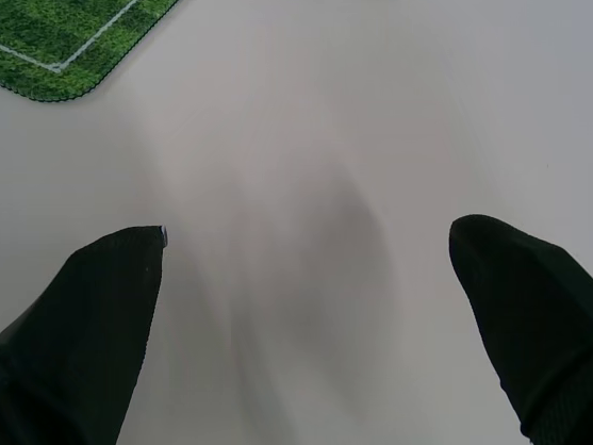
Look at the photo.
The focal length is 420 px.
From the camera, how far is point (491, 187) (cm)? 15.1
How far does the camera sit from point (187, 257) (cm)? 12.1
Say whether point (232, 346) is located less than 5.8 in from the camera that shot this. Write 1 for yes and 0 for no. 1
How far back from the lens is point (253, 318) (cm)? 11.6
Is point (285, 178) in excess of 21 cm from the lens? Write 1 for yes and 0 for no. 0
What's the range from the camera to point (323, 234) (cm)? 13.3
